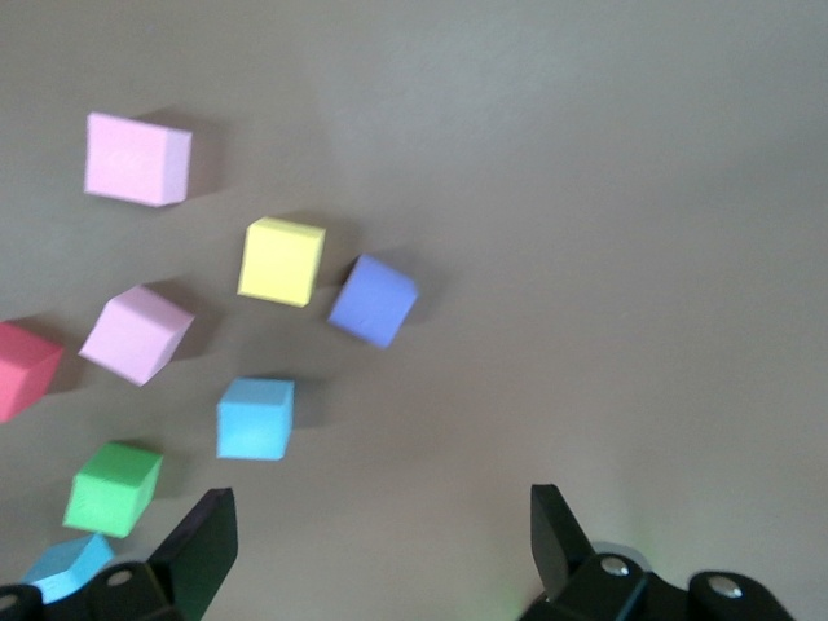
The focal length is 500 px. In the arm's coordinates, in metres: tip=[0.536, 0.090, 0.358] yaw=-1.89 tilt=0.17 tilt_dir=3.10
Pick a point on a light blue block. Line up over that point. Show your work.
Light blue block: pixel (256, 406)
Spot straight below the gripper: (385, 286)
Offset right in the picture ≈ -0.126 m
Offset up in the picture ≈ -0.115 m
Picture right, in the arm's axes = (cos(yaw), sin(yaw)) = (cos(-1.89), sin(-1.89)) = (-0.314, -0.949)
Picture up, in the arm's axes = (-sin(yaw), cos(yaw)) = (0.949, -0.314)
Move = offset right × picture right + offset up × picture up = -0.126 × (-0.314, -0.949) + (-0.115) × (0.949, -0.314) = (-0.070, 0.156) m
New position = tip + move = (0.536, 0.090) + (-0.070, 0.156) = (0.466, 0.246) m
Distance to move = √((-0.070)² + 0.156²) = 0.171 m
Lined up before the move (within 0.02 m)? 0.171 ≥ 0.02, so no
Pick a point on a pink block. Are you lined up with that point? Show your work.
Pink block: pixel (136, 161)
Spot straight below the gripper: (385, 286)
Offset right in the picture ≈ -0.201 m
Offset up in the picture ≈ 0.112 m
Picture right, in the arm's axes = (cos(yaw), sin(yaw)) = (cos(-1.89), sin(-1.89)) = (-0.314, -0.949)
Picture up, in the arm's axes = (-sin(yaw), cos(yaw)) = (0.949, -0.314)
Move = offset right × picture right + offset up × picture up = -0.201 × (-0.314, -0.949) + 0.112 × (0.949, -0.314) = (0.169, 0.156) m
New position = tip + move = (0.536, 0.090) + (0.169, 0.156) = (0.705, 0.246) m
Distance to move = √(0.169² + 0.156²) = 0.230 m
Lined up (within 0.02 m)? 0.230 ≥ 0.02, so no
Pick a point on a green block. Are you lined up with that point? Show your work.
Green block: pixel (113, 485)
Spot straight below the gripper: (385, 286)
Offset right in the picture ≈ -0.273 m
Offset up in the picture ≈ -0.193 m
Picture right, in the arm's axes = (cos(yaw), sin(yaw)) = (cos(-1.89), sin(-1.89)) = (-0.314, -0.949)
Picture up, in the arm's axes = (-sin(yaw), cos(yaw)) = (0.949, -0.314)
Move = offset right × picture right + offset up × picture up = -0.273 × (-0.314, -0.949) + (-0.193) × (0.949, -0.314) = (-0.097, 0.320) m
New position = tip + move = (0.536, 0.090) + (-0.097, 0.320) = (0.439, 0.410) m
Distance to move = √((-0.097)² + 0.320²) = 0.334 m
Lined up (within 0.02 m)? 0.334 ≥ 0.02, so no
